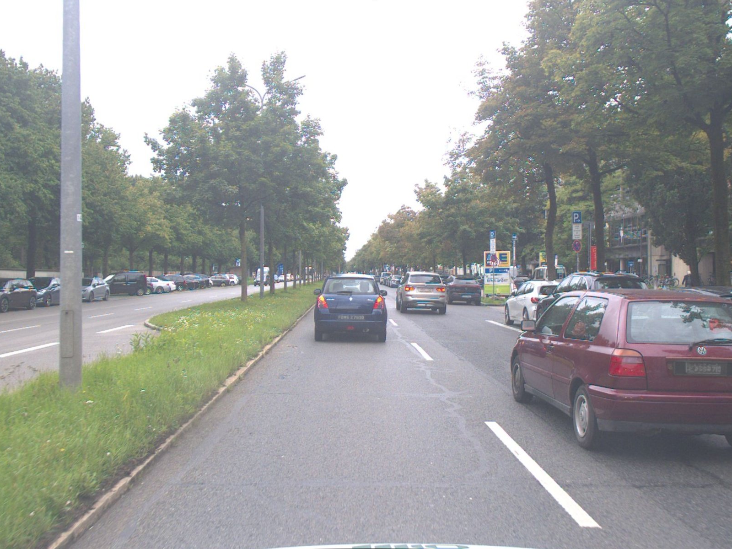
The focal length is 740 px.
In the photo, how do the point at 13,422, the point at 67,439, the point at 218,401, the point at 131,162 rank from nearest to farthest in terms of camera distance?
the point at 67,439 → the point at 13,422 → the point at 218,401 → the point at 131,162

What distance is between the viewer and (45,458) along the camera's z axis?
4531 mm

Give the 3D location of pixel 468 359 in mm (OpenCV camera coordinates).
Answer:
(1867, 1474, 13438)

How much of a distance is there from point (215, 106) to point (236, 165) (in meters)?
3.58

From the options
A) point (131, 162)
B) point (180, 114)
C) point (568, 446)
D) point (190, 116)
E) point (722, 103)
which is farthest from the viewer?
point (131, 162)

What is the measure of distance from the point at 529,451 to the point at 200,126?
25.1 meters

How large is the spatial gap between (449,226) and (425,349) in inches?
1353

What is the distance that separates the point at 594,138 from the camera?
2226 centimetres

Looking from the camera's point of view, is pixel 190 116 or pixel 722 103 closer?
pixel 722 103

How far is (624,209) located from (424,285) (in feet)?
173

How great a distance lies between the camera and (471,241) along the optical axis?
174 ft

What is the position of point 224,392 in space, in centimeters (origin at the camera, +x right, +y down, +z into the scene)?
(-172, 137, 903)

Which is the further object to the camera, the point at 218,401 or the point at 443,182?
the point at 443,182

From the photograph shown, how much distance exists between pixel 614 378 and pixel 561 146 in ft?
62.1

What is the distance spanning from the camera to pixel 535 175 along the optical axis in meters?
30.6

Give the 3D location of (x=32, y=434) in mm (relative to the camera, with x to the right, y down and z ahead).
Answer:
(-2319, 1062, 5167)

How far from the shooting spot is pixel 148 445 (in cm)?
577

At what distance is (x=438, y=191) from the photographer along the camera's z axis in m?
51.1

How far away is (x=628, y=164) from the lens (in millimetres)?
23685

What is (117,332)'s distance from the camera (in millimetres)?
19382

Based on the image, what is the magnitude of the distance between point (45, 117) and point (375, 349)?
38533 millimetres

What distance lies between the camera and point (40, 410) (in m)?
6.04

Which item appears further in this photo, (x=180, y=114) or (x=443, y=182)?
(x=443, y=182)
